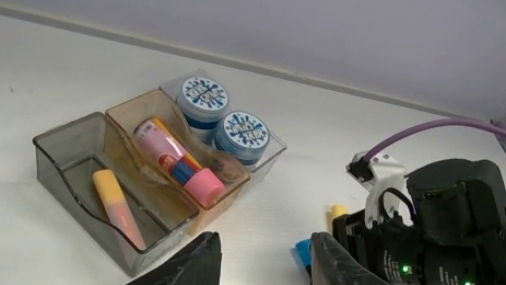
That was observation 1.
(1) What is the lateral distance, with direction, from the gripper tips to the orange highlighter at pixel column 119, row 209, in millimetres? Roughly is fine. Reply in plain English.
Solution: The left/right displacement of the orange highlighter at pixel column 119, row 209 relative to the tool tip is 165 millimetres left.
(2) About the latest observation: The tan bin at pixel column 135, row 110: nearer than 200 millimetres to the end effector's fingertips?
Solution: No
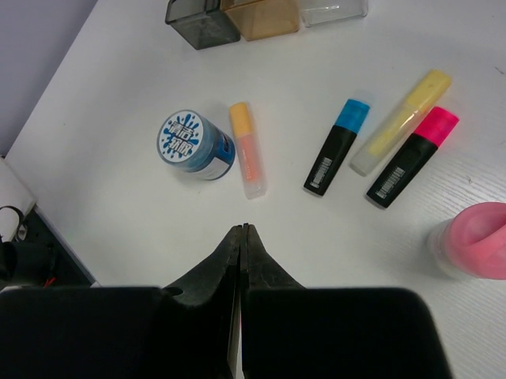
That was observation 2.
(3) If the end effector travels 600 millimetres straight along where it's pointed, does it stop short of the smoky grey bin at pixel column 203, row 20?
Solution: No
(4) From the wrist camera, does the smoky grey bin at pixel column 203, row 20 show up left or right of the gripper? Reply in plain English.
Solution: To line up with the smoky grey bin at pixel column 203, row 20, the gripper must shift left.
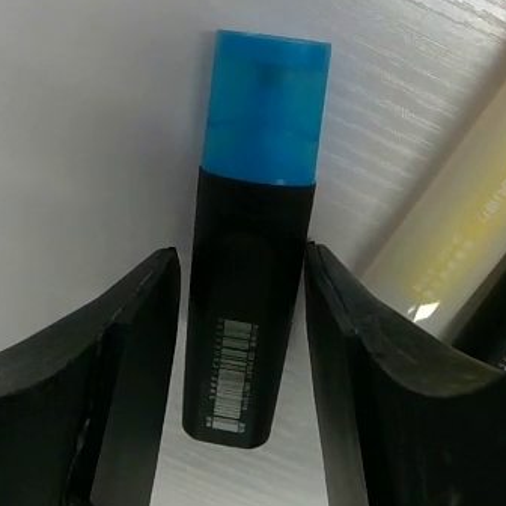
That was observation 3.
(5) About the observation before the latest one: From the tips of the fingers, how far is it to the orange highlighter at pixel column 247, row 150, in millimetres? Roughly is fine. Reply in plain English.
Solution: Distance from the fingertips to the orange highlighter at pixel column 247, row 150: 222 millimetres.
